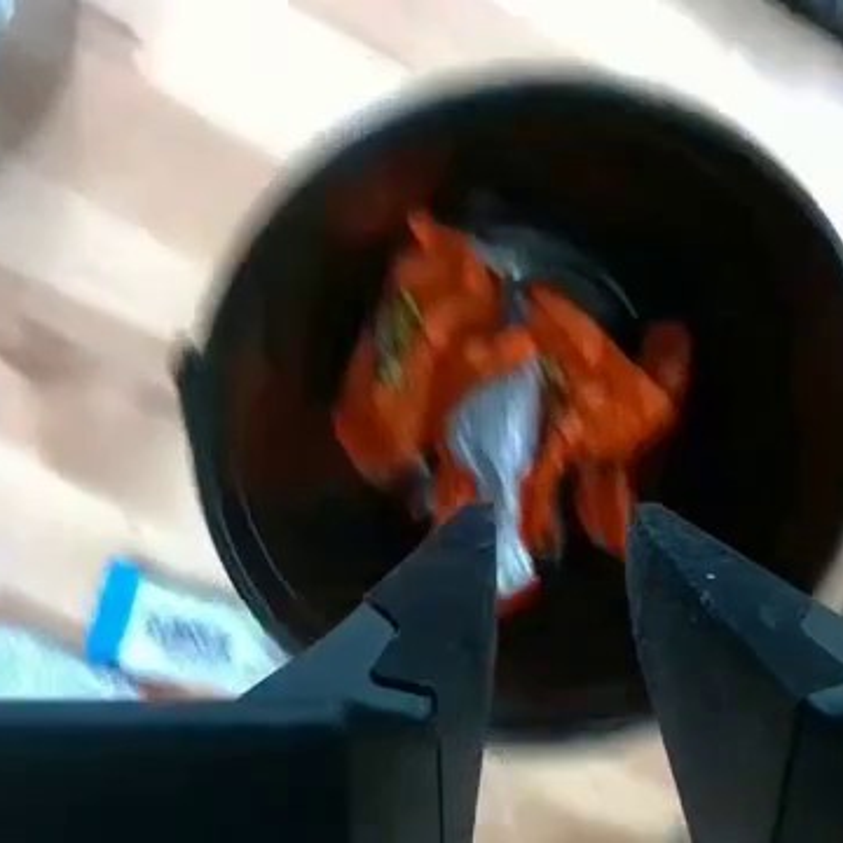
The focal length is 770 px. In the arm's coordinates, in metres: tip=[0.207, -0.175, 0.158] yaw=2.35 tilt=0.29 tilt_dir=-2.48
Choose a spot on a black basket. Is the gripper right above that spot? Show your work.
Black basket: pixel (794, 305)
Where the gripper would land: (534, 459)
Offset right in the image ≈ 0.061 m
Offset up in the image ≈ 0.040 m
Image right, in the arm's axes = (cos(yaw), sin(yaw)) = (cos(2.35), sin(2.35)) = (-0.703, 0.711)
Image up, in the arm's axes = (-sin(yaw), cos(yaw)) = (-0.711, -0.703)
Move = offset right · image right + offset up · image up = 0.061 · (-0.703, 0.711) + 0.040 · (-0.711, -0.703) = (-0.071, 0.015) m
Target = tip + move = (0.207, -0.175) + (-0.071, 0.015) = (0.136, -0.160) m
Distance to move = √((-0.071)² + 0.015²) = 0.073 m
Lined up (within 0.02 m)? 0.073 ≥ 0.02, so no
